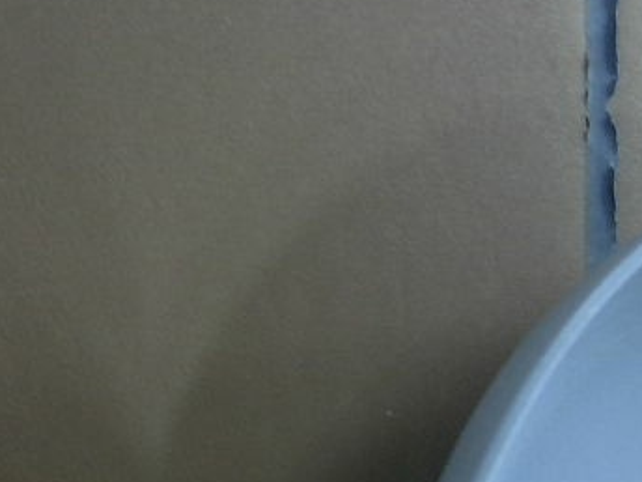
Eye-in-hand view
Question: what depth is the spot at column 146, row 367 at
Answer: 15 cm

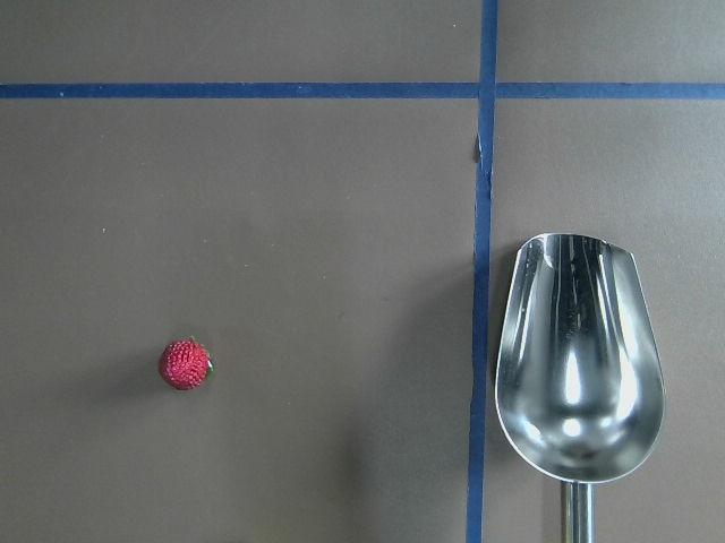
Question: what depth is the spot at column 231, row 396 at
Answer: 36 cm

